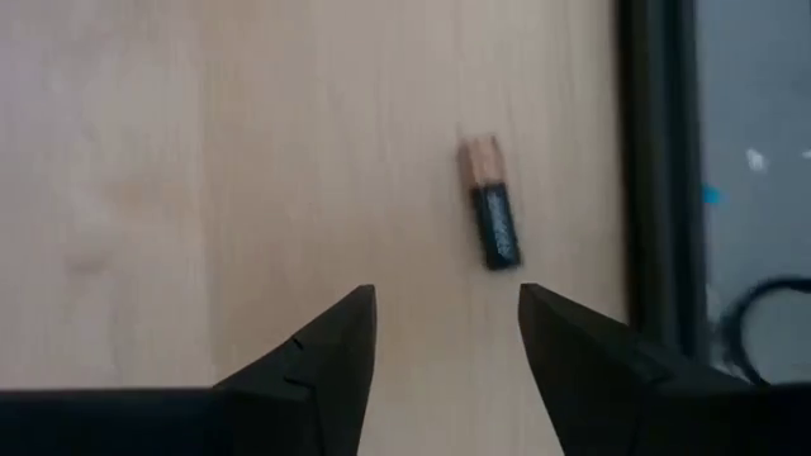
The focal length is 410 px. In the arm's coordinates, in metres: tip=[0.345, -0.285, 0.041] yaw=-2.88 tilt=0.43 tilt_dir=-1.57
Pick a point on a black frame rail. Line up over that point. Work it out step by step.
Black frame rail: pixel (653, 166)
Spot straight below the gripper: (422, 286)
Offset right in the image ≈ 0.082 m
Offset up in the image ≈ 0.045 m
Image right, in the arm's axes = (cos(yaw), sin(yaw)) = (cos(-2.88), sin(-2.88)) = (-0.966, -0.259)
Image up, in the arm's axes = (-sin(yaw), cos(yaw)) = (0.259, -0.966)
Move = offset right * image right + offset up * image up = 0.082 * (-0.966, -0.259) + 0.045 * (0.259, -0.966) = (-0.068, -0.065) m
New position = tip + move = (0.345, -0.285) + (-0.068, -0.065) = (0.277, -0.350) m
Length of the move = sqrt((-0.068)^2 + (-0.065)^2) = 0.094 m
Lined up before the move (within 0.02 m)? 0.094 >= 0.02, so no
